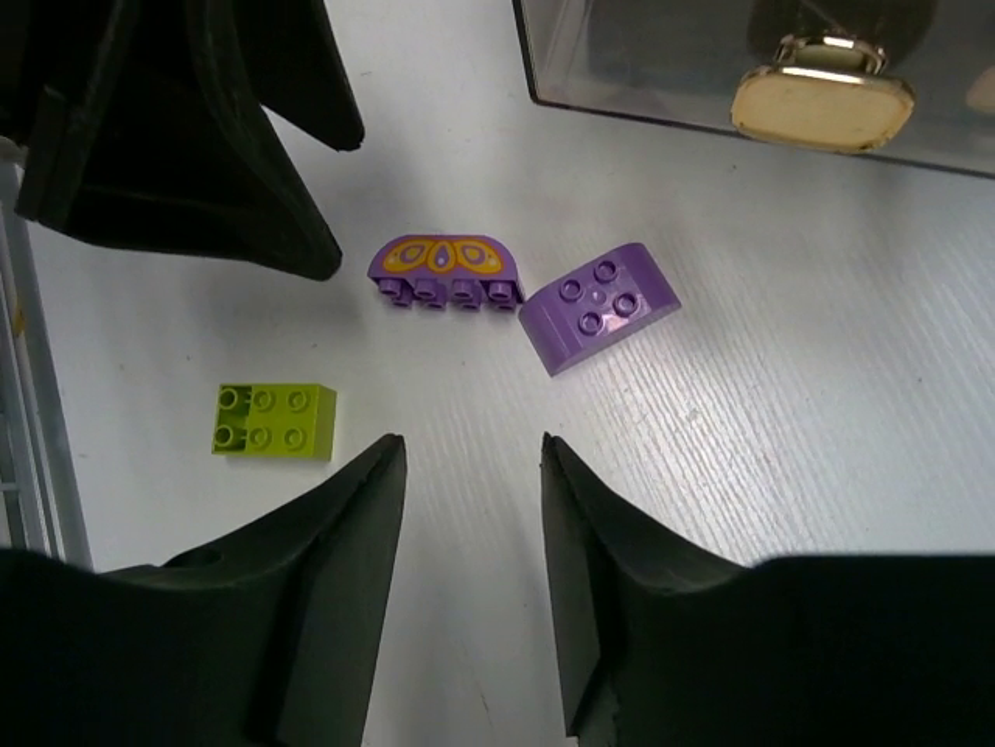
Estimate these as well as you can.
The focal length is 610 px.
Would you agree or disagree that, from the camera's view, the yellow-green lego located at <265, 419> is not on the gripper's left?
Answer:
disagree
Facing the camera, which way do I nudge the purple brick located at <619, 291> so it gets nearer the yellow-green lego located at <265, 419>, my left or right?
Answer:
right
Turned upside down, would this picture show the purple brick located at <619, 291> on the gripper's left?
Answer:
yes
